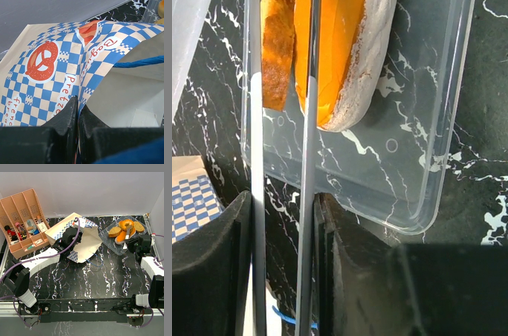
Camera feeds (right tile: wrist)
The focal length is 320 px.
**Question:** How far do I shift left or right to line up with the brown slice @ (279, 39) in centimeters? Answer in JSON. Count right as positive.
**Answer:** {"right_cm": -0.8}

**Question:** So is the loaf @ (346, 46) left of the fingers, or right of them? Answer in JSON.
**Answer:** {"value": "right"}

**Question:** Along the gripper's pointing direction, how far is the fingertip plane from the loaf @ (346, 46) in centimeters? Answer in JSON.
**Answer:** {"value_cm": 11.2}

